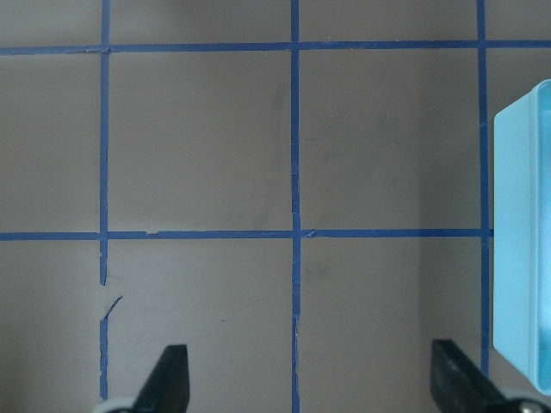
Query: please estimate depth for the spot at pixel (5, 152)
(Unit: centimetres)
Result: ~51.3 cm
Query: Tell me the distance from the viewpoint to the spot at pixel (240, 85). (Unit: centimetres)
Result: ~51.0 cm
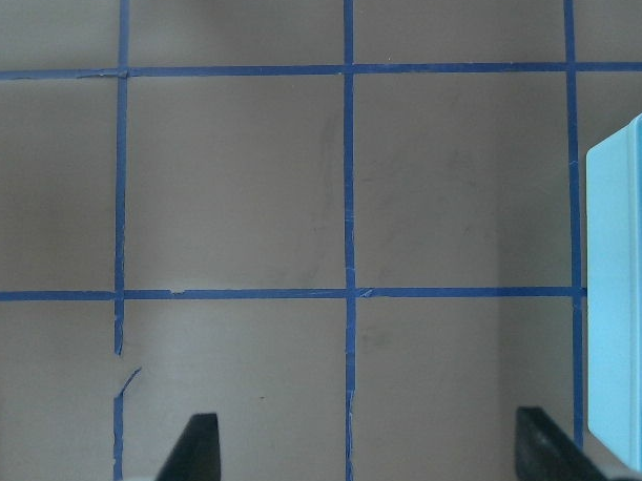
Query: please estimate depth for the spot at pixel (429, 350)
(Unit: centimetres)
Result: ~51.3 cm
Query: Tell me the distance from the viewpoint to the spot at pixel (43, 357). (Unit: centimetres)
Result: ~52.6 cm
